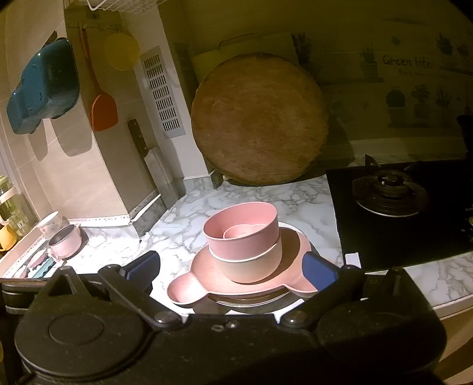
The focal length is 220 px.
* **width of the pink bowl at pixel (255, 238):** 9.9 centimeters
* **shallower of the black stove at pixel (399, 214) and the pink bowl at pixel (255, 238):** the pink bowl
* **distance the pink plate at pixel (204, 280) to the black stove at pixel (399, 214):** 40.5 centimeters
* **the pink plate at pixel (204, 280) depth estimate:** 34.2 centimeters
